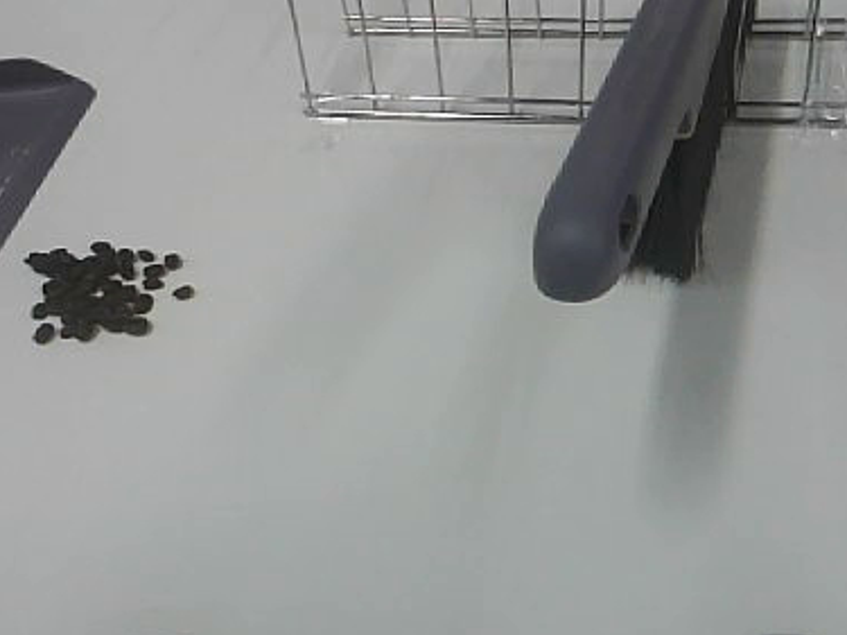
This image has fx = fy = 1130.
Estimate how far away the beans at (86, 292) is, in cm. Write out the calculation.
Real span ≈ 5.7 cm
Opposite edges: (42, 297), (166, 285)
Span in pixels = √((166 - 42)² + (297 - 285)²) = 125 px
Depth = focal length · real span / span in pixels = 1130 · 5.7 / 125 = 51.5 cm
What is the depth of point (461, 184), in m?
0.555
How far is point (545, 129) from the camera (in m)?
0.580
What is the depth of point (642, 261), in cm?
50.6
